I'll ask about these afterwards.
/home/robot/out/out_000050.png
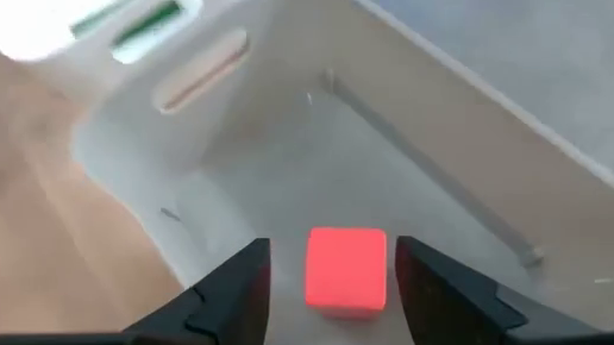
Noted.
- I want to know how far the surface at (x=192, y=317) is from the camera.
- Approximately 6.2 centimetres.
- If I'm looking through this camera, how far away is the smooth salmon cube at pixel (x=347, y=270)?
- Approximately 14.3 centimetres.
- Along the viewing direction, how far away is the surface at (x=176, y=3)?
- Approximately 21.6 centimetres.
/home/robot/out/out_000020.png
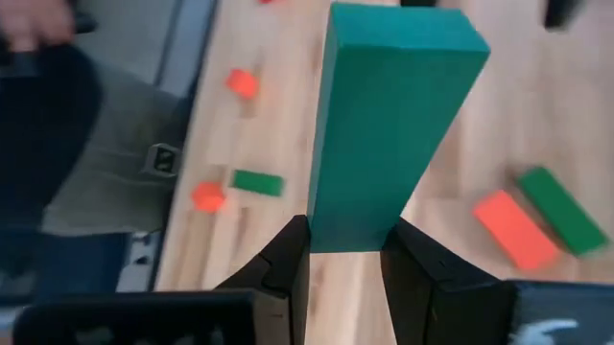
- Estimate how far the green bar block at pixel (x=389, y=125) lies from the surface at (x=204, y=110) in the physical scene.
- Approximately 49.1 centimetres.
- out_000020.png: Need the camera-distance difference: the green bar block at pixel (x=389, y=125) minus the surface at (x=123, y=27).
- Approximately -279.5 centimetres.
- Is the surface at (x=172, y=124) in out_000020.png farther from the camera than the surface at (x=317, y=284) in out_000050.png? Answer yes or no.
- Yes.
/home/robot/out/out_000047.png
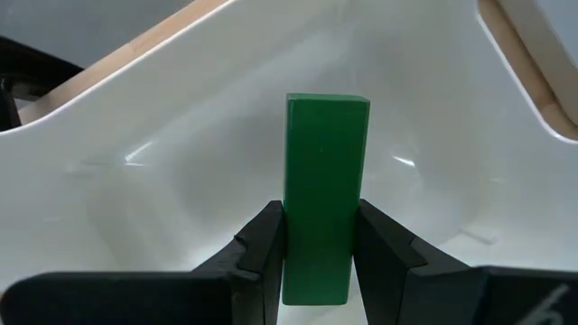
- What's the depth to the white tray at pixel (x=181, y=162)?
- Approximately 14.7 centimetres.
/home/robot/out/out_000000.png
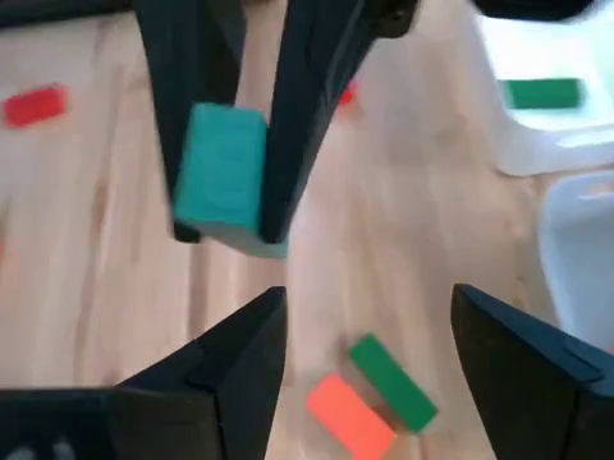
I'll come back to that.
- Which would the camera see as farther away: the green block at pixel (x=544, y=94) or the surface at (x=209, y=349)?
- The green block at pixel (x=544, y=94).
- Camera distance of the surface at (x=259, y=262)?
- Approximately 36.9 centimetres.
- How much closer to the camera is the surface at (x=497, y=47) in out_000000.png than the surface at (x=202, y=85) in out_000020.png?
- 10.4 centimetres.
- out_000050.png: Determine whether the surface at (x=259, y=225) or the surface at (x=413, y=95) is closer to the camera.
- The surface at (x=413, y=95).
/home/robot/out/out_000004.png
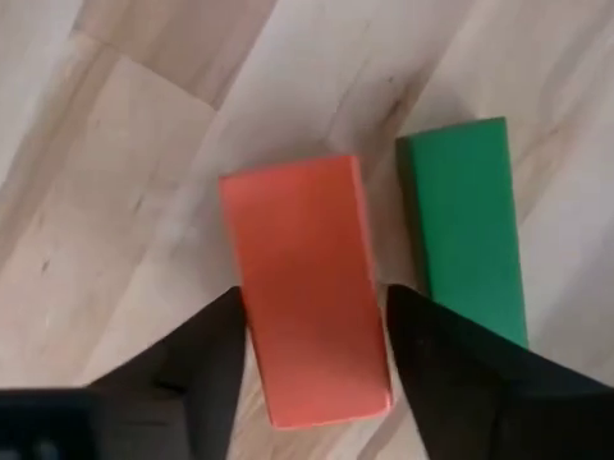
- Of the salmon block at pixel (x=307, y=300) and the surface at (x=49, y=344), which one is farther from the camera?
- The surface at (x=49, y=344).
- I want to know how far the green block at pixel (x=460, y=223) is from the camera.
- Approximately 10.6 centimetres.
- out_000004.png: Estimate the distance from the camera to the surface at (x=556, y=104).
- Approximately 11.6 centimetres.
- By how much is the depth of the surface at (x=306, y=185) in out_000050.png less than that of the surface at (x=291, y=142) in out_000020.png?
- 17.7 centimetres.
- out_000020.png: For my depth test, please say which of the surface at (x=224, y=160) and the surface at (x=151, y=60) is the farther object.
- The surface at (x=151, y=60).
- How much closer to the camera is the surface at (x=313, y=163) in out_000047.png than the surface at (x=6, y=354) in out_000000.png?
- 28.0 centimetres.
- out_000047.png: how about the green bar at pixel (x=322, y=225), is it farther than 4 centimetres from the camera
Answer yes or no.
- Yes.
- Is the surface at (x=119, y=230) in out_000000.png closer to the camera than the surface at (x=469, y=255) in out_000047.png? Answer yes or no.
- No.
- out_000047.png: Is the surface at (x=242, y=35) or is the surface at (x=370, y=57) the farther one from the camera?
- The surface at (x=370, y=57).
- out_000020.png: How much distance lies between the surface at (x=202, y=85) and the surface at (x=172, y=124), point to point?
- Approximately 8.2 centimetres.
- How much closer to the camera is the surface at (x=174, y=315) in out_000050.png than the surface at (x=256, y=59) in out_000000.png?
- 40.3 centimetres.
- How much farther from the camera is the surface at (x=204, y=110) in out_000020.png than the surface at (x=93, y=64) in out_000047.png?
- 35.7 centimetres.
